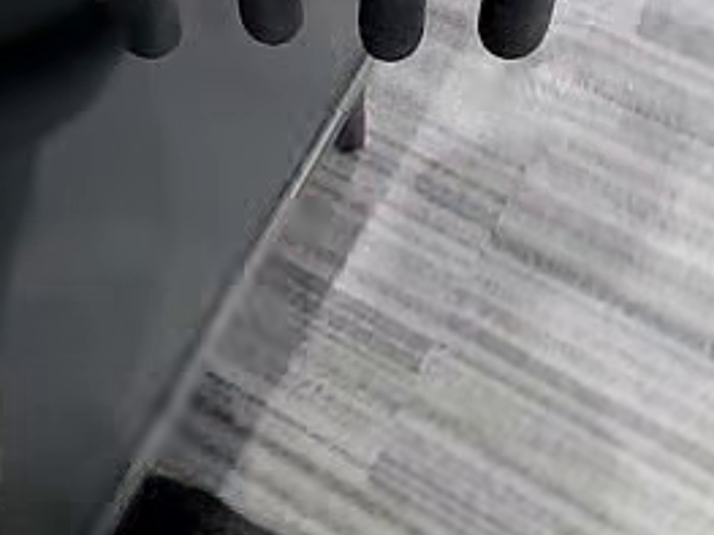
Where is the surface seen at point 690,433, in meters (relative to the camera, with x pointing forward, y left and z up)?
(0.608, -0.225, -0.111)

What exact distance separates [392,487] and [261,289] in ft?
0.550

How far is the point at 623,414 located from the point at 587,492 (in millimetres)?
58

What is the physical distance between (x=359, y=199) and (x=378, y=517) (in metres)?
0.226

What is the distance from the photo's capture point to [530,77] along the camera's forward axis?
2.177 feet

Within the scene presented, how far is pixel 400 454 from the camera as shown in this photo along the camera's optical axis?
0.618 m

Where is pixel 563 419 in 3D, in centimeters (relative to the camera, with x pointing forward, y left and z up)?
(61.5, -14.2, -10.4)

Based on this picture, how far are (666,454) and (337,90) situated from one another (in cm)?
36.1

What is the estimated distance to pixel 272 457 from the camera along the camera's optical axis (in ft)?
2.046

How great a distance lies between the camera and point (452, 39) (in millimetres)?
673

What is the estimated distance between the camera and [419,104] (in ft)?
2.180

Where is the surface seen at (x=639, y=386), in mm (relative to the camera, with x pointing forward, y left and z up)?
(616, -194, -81)

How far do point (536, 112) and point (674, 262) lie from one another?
14.8cm

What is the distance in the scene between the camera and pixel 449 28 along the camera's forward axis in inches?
26.56

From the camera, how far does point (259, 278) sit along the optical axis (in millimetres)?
646

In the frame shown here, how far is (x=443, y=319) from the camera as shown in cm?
63.3

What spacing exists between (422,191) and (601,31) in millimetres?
190

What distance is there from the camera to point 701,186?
64.2 centimetres
